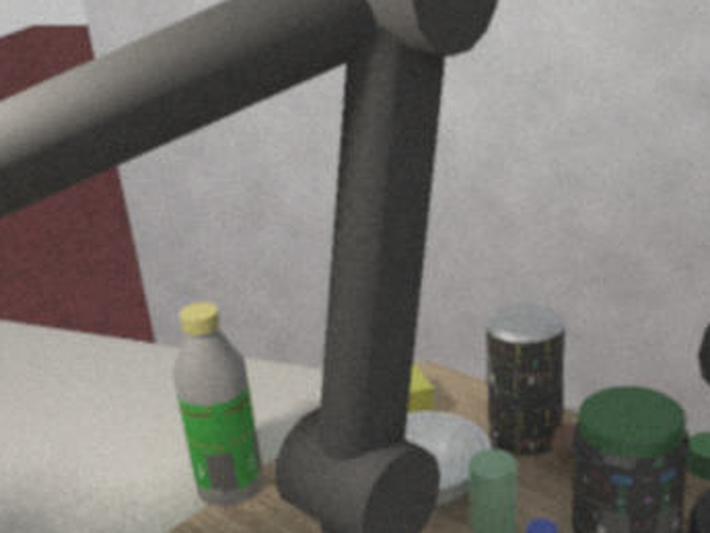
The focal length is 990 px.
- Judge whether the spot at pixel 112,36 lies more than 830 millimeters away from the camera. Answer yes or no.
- yes
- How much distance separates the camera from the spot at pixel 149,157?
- 1437 millimeters
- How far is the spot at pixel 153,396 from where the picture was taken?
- 1009 millimeters
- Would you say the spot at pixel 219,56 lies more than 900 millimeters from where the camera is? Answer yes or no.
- no
